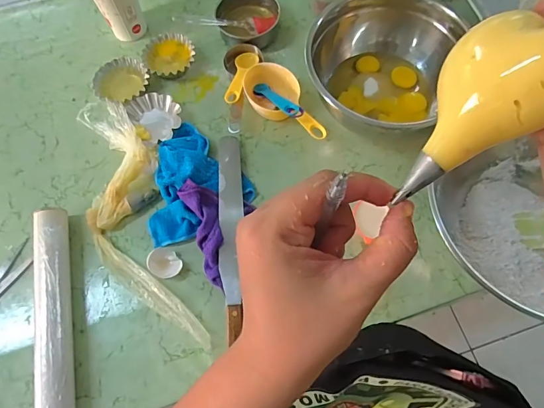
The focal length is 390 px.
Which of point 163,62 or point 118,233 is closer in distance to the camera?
point 118,233

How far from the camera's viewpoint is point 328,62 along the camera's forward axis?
0.610 m

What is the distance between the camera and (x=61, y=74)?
713 millimetres

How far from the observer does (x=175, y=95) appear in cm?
68.7

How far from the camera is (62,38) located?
75.0cm

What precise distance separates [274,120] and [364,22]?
204 mm

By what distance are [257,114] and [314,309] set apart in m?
0.514

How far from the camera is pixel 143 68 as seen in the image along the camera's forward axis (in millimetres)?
672

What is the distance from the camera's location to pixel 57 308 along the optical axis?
52.5 centimetres

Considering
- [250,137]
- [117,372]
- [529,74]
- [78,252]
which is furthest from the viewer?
[250,137]

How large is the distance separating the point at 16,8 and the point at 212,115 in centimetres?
48.2

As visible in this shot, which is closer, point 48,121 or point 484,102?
point 484,102

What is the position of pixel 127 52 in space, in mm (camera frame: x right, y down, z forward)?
(-271, -284, 737)

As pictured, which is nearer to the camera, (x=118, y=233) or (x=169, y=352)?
(x=169, y=352)

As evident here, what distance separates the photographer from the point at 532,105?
0.165 meters

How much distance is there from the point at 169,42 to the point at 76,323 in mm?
494

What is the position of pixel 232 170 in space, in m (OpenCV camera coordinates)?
(-0.063, -0.053, 0.615)

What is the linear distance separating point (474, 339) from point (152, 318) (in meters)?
1.103

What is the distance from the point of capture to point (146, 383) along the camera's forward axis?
0.525 m

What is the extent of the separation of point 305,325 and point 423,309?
1.364ft

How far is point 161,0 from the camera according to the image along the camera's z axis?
772 mm

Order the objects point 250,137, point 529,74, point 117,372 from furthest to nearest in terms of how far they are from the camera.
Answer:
point 250,137 → point 117,372 → point 529,74

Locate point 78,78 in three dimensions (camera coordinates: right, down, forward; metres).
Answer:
(-0.351, -0.229, 0.713)
